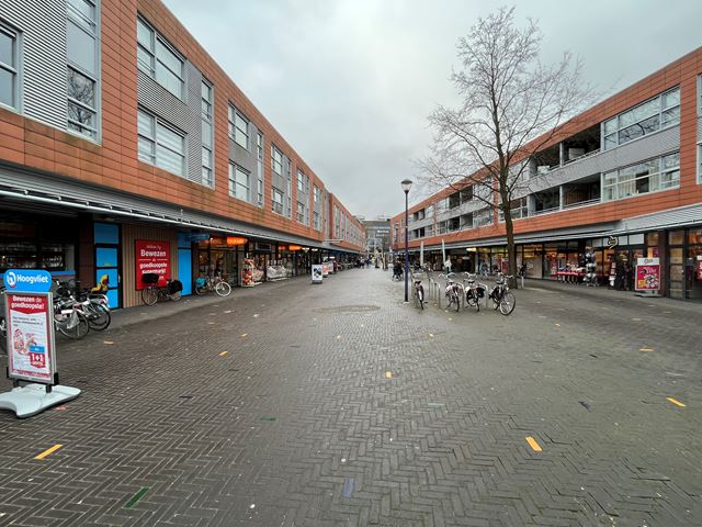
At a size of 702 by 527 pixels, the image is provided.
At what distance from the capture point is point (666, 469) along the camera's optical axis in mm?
3082

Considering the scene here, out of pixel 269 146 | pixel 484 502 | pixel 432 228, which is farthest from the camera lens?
pixel 432 228

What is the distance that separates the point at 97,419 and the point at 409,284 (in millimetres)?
22248

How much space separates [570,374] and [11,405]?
7860 mm

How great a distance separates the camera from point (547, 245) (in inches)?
1182

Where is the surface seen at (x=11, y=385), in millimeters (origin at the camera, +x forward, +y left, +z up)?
(4917, 5088, -1829)

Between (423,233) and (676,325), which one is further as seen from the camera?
(423,233)

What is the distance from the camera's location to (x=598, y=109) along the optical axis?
22.9 metres

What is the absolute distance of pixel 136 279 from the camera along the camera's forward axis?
13.3 m

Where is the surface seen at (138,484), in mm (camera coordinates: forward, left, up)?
(2780, 1779, -1847)

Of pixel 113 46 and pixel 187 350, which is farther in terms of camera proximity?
pixel 113 46

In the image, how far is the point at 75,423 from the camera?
3.81m

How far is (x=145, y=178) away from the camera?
40.2ft

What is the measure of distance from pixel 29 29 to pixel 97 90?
86.8 inches

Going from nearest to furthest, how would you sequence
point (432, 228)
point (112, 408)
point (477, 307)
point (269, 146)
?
point (112, 408)
point (477, 307)
point (269, 146)
point (432, 228)

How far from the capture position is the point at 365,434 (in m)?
3.62

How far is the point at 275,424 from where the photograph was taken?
3.80 m

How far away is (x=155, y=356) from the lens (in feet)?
21.3

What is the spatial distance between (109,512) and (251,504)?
1.05 metres

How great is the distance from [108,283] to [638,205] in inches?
1046

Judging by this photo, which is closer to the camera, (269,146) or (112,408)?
(112,408)

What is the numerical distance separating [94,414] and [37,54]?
32.2 feet

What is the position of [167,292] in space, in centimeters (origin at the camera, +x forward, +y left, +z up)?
(1472, 814, -128)
